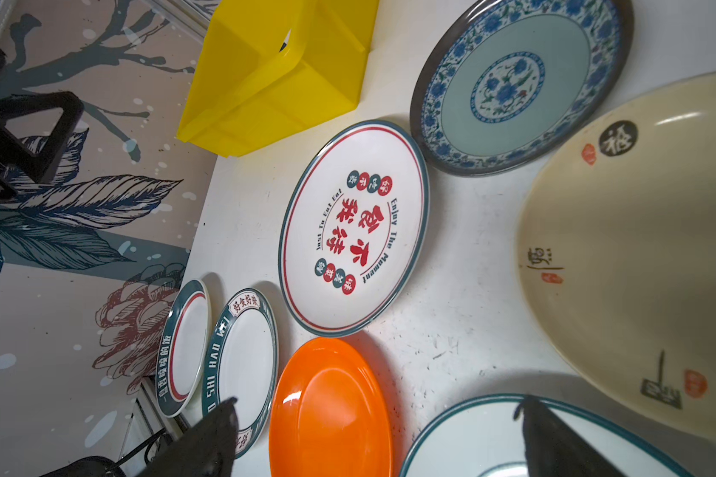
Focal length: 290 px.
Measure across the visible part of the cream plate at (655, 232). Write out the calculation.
Physical size ~ 14.9 cm
Edges: (653, 91), (653, 418)
Apparent size = 418 - 91 = 327 px
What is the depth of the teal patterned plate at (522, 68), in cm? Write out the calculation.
Physical size ~ 15.0 cm
Edges: (415, 87), (610, 87)
Apparent size = 610 - 415 = 195 px
Depth = focal length * physical size / apparent size = 290 * 15.0 / 195 = 22.3 cm
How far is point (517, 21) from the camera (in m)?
0.223
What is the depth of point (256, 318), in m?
0.368
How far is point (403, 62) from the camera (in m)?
0.307
